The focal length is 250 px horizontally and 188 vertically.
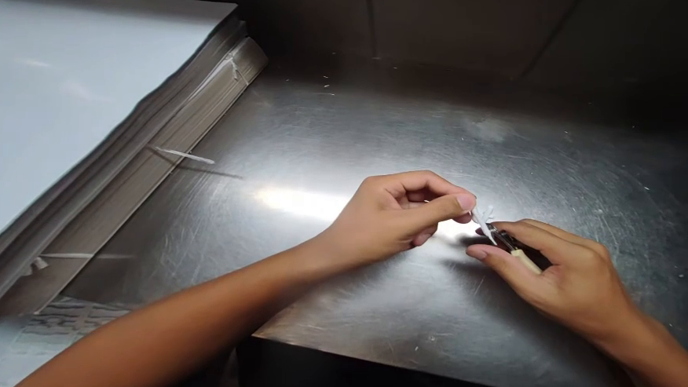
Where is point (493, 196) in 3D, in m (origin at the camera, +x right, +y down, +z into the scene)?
(0.186, 0.007, 0.284)

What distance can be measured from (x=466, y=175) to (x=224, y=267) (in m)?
0.31

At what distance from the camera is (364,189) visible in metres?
0.21

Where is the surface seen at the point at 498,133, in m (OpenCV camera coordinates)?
(0.224, -0.116, 0.317)

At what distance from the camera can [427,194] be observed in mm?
223

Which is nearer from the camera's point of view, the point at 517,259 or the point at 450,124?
the point at 517,259

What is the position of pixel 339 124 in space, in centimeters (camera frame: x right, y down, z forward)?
(-0.6, -13.7, 36.8)

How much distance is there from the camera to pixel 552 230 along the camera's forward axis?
192 millimetres

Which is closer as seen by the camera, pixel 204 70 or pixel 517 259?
pixel 517 259

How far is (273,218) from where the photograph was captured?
32.7 centimetres

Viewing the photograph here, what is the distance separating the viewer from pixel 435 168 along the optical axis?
310 millimetres

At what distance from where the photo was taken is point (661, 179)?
0.26 meters

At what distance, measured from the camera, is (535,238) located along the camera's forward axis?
0.18 metres

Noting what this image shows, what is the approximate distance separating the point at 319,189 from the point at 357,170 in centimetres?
5.8

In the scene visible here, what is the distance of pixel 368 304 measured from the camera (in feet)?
0.89

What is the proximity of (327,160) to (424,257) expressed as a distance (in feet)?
0.66

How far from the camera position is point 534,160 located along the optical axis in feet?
0.97

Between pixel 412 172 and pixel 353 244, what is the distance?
0.09 metres

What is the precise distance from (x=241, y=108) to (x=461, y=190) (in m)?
0.37

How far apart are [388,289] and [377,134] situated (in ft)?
0.84

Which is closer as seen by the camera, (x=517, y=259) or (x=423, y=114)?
(x=517, y=259)
